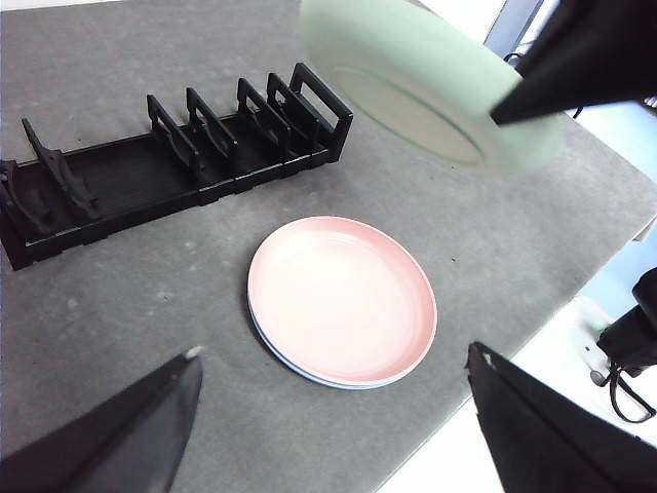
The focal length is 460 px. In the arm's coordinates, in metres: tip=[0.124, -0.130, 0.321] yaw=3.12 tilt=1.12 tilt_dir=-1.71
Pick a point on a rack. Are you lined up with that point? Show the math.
Rack: pixel (69, 199)
Where the gripper would land if lowered vertically: below the image
Gap right in the image ≈ -0.213 m
Gap up in the image ≈ 0.290 m
Image right, in the arm's axes = (cos(yaw), sin(yaw)) = (cos(3.12), sin(3.12)) = (-1.000, 0.022)
Image up, in the arm's axes = (-sin(yaw), cos(yaw)) = (-0.022, -1.000)
Move = gap right · image right + gap up · image up = -0.213 · (-1.000, 0.022) + 0.290 · (-0.022, -1.000) = (0.207, -0.295) m
Target = tip + move = (0.124, -0.130) + (0.207, -0.295) = (0.331, -0.425) m
Length of the move = √(0.207² + (-0.295)²) = 0.360 m
Lined up (within 0.02 m)? 0.360 ≥ 0.02, so no
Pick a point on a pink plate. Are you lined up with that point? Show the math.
Pink plate: pixel (343, 302)
Where the gripper would land if lowered vertically: below the image
Gap right in the image ≈ 0.076 m
Gap up in the image ≈ 0.238 m
Image right, in the arm's axes = (cos(yaw), sin(yaw)) = (cos(3.12), sin(3.12)) = (-1.000, 0.022)
Image up, in the arm's axes = (-sin(yaw), cos(yaw)) = (-0.022, -1.000)
Move = gap right · image right + gap up · image up = 0.076 · (-1.000, 0.022) + 0.238 · (-0.022, -1.000) = (-0.081, -0.236) m
Target = tip + move = (0.124, -0.130) + (-0.081, -0.236) = (0.043, -0.366) m
Length of the move = √((-0.081)² + (-0.236)²) = 0.250 m
Lined up (within 0.02 m)? 0.250 ≥ 0.02, so no
